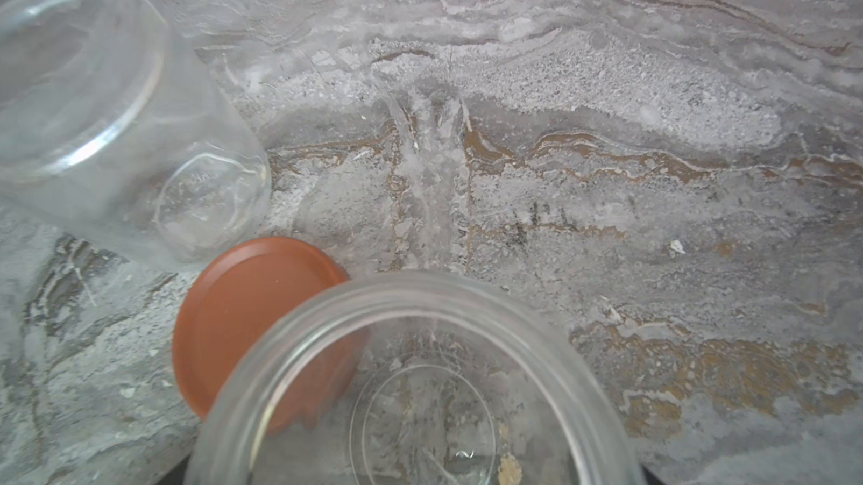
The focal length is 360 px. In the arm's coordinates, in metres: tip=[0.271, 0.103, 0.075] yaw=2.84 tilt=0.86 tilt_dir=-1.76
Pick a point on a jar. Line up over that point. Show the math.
Jar: pixel (465, 466)
Spot straight below the gripper: (432, 436)
Gap right in the image ≈ 0.014 m
Gap up in the image ≈ -0.010 m
Image right, in the arm's axes = (cos(yaw), sin(yaw)) = (cos(2.84), sin(2.84)) = (-0.955, 0.297)
Image up, in the arm's axes = (-sin(yaw), cos(yaw)) = (-0.297, -0.955)
Move = gap right * image right + gap up * image up = 0.014 * (-0.955, 0.297) + (-0.010) * (-0.297, -0.955) = (-0.010, 0.014) m
New position = tip + move = (0.271, 0.103) + (-0.010, 0.014) = (0.261, 0.117) m
Length of the move = sqrt((-0.010)^2 + 0.014^2) = 0.017 m
Already lined up (within 0.02 m)? 0.017 < 0.02, so yes
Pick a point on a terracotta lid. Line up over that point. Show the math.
Terracotta lid: pixel (275, 271)
Spot straight below the gripper: (432, 436)
Gap right in the image ≈ -0.073 m
Gap up in the image ≈ 0.066 m
Image right, in the arm's axes = (cos(yaw), sin(yaw)) = (cos(2.84), sin(2.84)) = (-0.955, 0.297)
Image up, in the arm's axes = (-sin(yaw), cos(yaw)) = (-0.297, -0.955)
Move = gap right * image right + gap up * image up = -0.073 * (-0.955, 0.297) + 0.066 * (-0.297, -0.955) = (0.050, -0.085) m
New position = tip + move = (0.271, 0.103) + (0.050, -0.085) = (0.321, 0.018) m
Length of the move = sqrt(0.050^2 + (-0.085)^2) = 0.099 m
Already lined up (within 0.02 m)? 0.099 >= 0.02, so no
